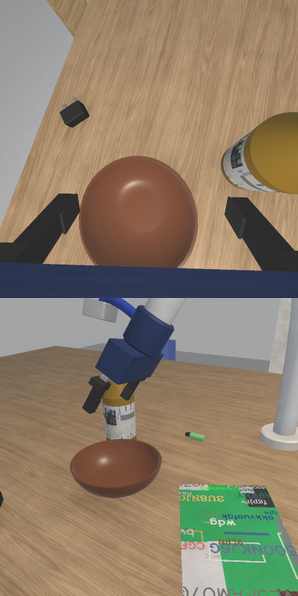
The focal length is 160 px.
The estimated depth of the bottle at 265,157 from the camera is 11.9 cm.
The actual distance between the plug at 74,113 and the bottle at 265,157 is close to 26.7 cm.
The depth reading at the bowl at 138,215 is 23.4 cm.
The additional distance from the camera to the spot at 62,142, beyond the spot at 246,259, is 8.7 cm.
